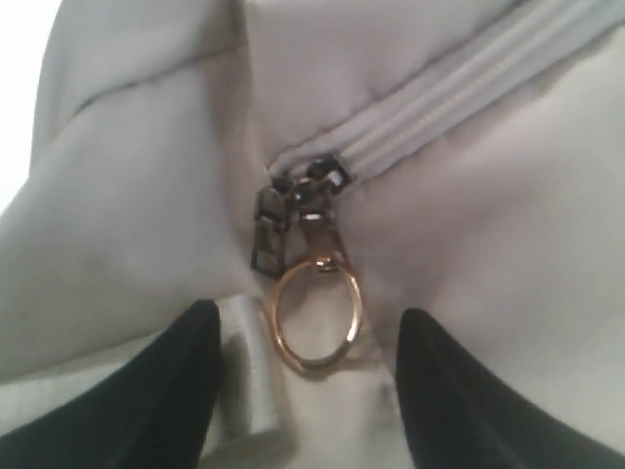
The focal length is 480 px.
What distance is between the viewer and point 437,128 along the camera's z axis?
11.4 cm

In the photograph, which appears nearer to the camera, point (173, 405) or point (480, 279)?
point (173, 405)

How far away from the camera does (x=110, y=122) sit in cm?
11.4

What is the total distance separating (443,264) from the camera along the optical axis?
119 mm

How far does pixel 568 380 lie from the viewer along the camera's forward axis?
4.41 inches

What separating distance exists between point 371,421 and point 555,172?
0.240 feet

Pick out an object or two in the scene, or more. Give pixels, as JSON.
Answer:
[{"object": "zipper track", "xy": [469, 98]}, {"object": "zipper ring", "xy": [275, 319]}]

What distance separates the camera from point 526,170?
11.3 centimetres

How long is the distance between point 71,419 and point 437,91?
3.71 inches

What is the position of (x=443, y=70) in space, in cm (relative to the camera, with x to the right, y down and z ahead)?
(3.0, -3.2, 11.0)

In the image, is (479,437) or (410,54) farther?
(410,54)

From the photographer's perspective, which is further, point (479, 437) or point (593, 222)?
point (593, 222)

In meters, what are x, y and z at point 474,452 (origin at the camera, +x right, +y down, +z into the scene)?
(0.024, 0.036, 0.072)

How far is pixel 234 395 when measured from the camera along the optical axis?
0.11 m

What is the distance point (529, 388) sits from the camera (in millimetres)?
113

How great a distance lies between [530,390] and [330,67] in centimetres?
8.8

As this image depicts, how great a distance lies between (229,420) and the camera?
0.11 meters

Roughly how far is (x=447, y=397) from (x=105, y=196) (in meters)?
0.09
